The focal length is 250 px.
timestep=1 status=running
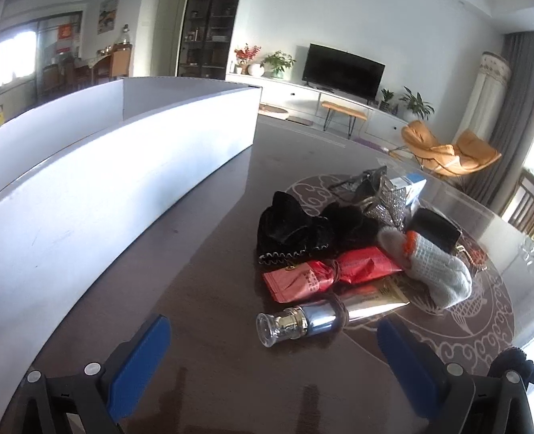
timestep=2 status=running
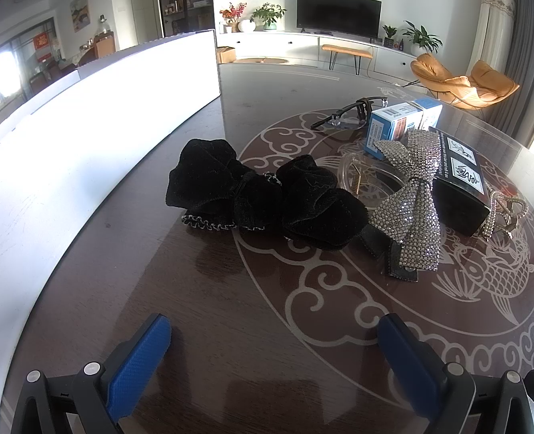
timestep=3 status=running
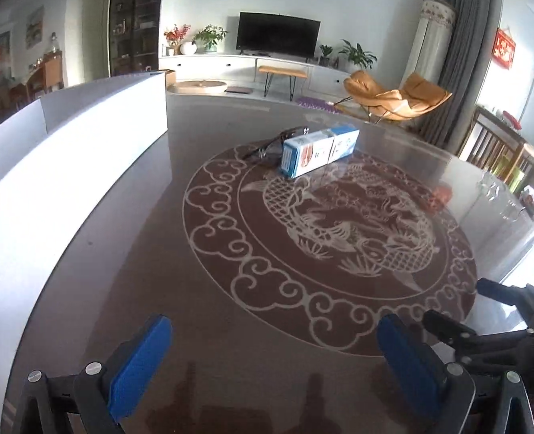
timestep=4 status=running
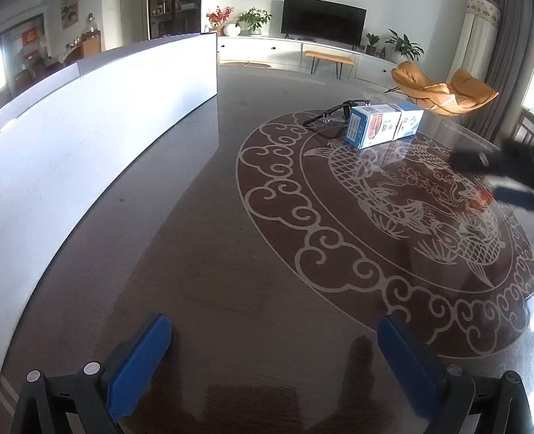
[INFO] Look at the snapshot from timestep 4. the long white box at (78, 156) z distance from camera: 138 mm
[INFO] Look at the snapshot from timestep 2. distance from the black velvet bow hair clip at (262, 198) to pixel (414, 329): 105 mm
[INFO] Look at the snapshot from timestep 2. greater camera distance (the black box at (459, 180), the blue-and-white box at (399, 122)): the blue-and-white box
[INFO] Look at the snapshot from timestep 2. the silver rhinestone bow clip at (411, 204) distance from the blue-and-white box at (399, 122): 117 mm
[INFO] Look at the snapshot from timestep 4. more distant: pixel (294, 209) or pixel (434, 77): pixel (434, 77)
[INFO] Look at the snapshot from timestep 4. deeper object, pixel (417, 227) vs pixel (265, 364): pixel (417, 227)
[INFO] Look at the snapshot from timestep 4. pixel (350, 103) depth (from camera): 270 mm
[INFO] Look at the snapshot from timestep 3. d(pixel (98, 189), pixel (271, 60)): 2740 mm
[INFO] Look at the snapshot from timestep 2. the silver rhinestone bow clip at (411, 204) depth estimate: 103 mm
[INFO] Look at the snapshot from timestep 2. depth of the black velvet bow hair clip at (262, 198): 118 mm
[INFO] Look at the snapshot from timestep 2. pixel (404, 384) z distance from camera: 67 mm
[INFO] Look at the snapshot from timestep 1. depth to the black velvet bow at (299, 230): 183 mm
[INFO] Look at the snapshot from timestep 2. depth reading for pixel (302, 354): 99 mm
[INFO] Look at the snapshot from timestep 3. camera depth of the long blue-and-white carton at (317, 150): 292 mm
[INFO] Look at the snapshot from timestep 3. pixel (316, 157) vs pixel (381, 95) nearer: pixel (316, 157)
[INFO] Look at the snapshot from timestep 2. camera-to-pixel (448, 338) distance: 96 mm
